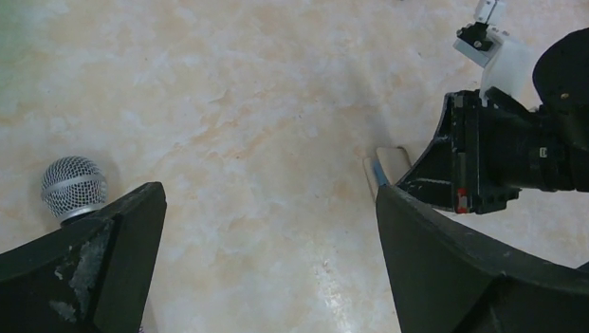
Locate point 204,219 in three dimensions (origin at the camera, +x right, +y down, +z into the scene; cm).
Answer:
(-8.5, 4.9, 38.3)

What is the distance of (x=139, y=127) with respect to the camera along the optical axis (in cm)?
38.8

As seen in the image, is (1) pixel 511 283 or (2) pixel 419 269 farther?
(2) pixel 419 269

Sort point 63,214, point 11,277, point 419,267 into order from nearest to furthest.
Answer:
point 11,277 → point 419,267 → point 63,214

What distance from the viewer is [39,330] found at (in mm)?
69

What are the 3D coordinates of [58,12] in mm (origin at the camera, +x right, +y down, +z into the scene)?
(-243, -157, 394)

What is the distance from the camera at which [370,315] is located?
1.334 ft

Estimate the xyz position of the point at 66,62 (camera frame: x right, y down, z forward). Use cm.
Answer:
(-22.5, -10.3, 38.3)

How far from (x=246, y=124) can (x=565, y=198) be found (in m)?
0.405

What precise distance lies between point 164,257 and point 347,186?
7.75 inches

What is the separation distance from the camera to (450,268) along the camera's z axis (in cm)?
9.1

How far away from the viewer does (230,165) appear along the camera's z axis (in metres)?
0.406

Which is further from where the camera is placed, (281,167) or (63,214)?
(281,167)

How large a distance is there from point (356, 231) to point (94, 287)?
35.5 cm

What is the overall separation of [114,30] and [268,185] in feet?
0.746

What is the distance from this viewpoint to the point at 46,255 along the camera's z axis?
7.9 cm

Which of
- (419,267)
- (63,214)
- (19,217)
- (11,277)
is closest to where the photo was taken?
(11,277)

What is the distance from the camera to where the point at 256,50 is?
17.81 inches

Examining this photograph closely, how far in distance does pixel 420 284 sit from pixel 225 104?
0.343m

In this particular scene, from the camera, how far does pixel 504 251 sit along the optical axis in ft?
0.296

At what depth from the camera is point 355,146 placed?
456 mm

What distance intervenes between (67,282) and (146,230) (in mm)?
48

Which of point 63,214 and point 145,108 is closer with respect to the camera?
point 63,214
